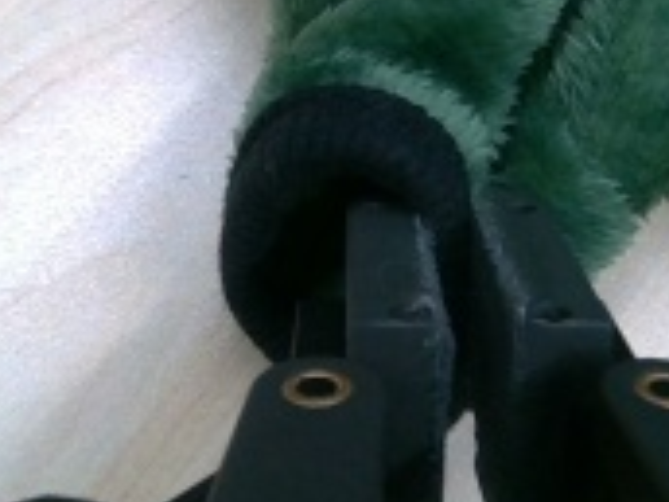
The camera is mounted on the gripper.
### Which has the lower depth value, the point at (558, 340) or the point at (130, 379)?
The point at (558, 340)

### Which has the lower depth value, the point at (437, 227) or the point at (17, 188)?
The point at (437, 227)

### Which has the lower depth value, the point at (523, 468) or the point at (13, 243)?
The point at (523, 468)

### Find the distance between the point at (414, 367) and the camera. Answer in cm.
Approx. 7.6cm

### If you measured straight from the point at (414, 367) to the point at (130, 379) with a ruler, what would you get? Answer in cm.
Approx. 5.7cm

